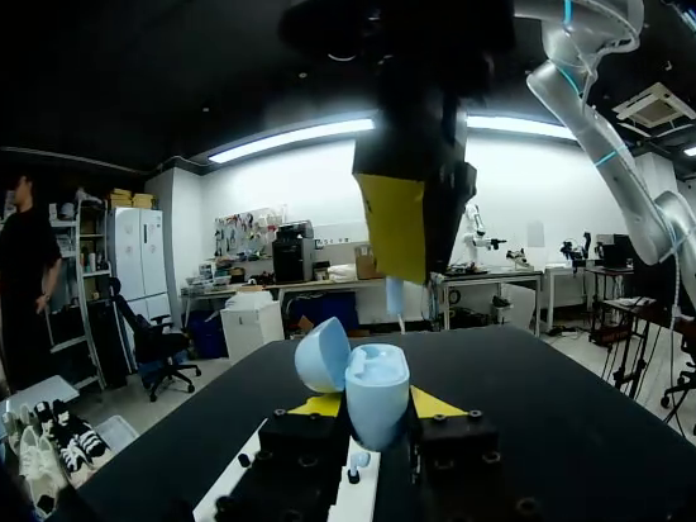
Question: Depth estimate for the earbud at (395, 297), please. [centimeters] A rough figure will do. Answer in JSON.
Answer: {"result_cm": 11}

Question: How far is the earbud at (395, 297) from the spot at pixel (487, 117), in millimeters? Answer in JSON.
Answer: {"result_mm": 3337}

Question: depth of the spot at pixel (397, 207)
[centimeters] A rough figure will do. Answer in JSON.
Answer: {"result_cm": 8}

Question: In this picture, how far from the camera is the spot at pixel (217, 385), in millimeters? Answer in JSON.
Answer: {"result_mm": 430}

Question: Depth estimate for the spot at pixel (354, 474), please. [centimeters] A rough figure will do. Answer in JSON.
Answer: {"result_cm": 18}

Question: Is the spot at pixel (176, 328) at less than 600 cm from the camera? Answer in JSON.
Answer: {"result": true}

